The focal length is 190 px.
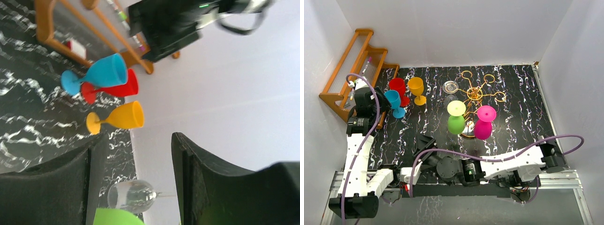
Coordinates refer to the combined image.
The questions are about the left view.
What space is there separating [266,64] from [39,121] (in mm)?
828

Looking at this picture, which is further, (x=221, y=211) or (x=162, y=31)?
(x=162, y=31)

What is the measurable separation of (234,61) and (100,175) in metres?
0.817

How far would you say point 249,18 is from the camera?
772mm

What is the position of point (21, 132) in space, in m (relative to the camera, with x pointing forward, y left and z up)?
(0.376, 0.266, -0.037)

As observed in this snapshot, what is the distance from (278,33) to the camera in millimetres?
737

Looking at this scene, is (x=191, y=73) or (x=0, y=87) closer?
(x=0, y=87)

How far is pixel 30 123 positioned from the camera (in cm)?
40.0

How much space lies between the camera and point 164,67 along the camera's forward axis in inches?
34.39

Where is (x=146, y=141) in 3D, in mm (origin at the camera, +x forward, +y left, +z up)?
(880, 16, -131)

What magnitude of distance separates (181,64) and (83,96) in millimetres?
480

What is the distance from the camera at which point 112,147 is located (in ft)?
2.307

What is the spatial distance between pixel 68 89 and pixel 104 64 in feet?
0.474

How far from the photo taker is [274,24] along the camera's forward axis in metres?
0.742

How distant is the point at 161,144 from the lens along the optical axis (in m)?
0.862

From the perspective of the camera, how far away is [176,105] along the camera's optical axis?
85.2 cm

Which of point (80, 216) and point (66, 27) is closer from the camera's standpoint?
point (80, 216)
